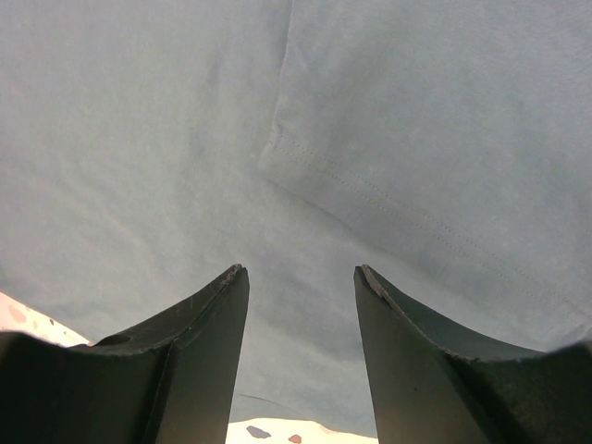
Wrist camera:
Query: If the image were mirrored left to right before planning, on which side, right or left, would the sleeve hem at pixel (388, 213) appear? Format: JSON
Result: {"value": "left"}
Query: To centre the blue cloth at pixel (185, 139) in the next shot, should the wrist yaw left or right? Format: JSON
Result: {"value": "left"}
